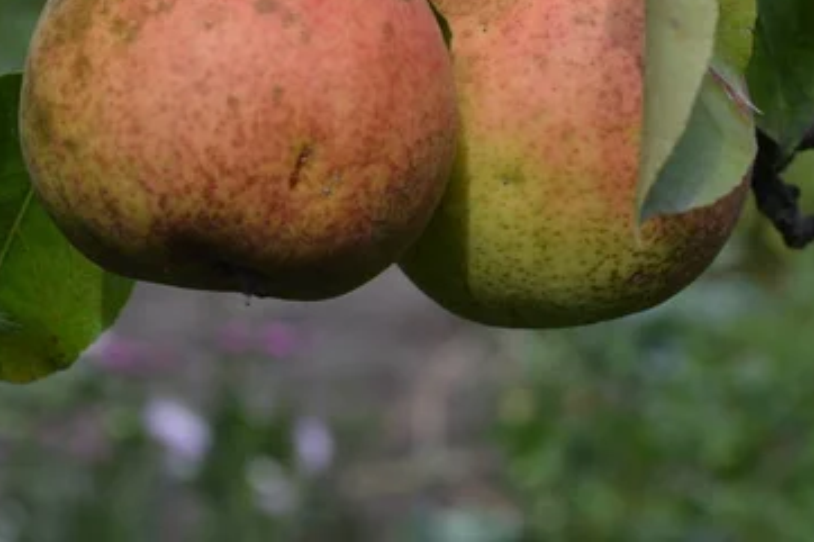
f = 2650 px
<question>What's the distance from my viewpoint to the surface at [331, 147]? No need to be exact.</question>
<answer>Measured from the camera, the surface at [331, 147] is 0.47 metres away.</answer>
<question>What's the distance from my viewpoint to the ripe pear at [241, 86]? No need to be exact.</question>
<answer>Measured from the camera, the ripe pear at [241, 86] is 0.46 metres away.</answer>
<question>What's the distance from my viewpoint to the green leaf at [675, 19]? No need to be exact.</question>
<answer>Measured from the camera, the green leaf at [675, 19] is 0.44 metres away.</answer>
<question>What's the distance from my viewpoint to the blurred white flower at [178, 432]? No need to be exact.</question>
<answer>Measured from the camera, the blurred white flower at [178, 432] is 1.31 metres away.</answer>
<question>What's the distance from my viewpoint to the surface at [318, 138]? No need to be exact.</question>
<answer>Measured from the camera, the surface at [318, 138] is 0.47 metres away.</answer>
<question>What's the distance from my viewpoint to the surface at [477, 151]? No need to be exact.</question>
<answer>Measured from the camera, the surface at [477, 151] is 0.50 metres away.</answer>
